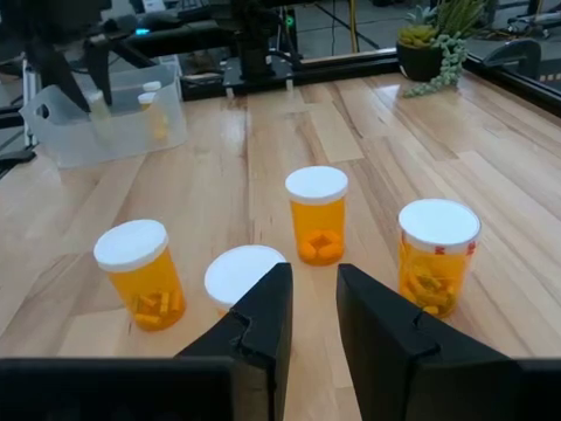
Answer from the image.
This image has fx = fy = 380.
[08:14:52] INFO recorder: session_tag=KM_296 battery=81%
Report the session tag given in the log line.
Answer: KM_296
Tell me the distance between the camera and the spot at (x=249, y=119). Report lengths in millimetres. Answer in JSON.
Answer: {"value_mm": 582}
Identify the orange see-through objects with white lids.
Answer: Pill bottles
For this photo, is the spot at (x=80, y=186) or the spot at (x=208, y=242) closer to the camera? Answer in JSON.
Answer: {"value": "spot at (x=208, y=242)"}
Assess if the spot at (x=143, y=126) is at a larger distance from the camera than the spot at (x=77, y=308). Answer in JSON.
Answer: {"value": true}
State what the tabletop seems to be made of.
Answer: The tabletop seems to be made of wood.
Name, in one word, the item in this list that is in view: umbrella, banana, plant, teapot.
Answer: Plant
Find the distance between the point at (x=317, y=229) and the camera. Report lengths in millimetres. Answer in JSON.
Answer: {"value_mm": 280}
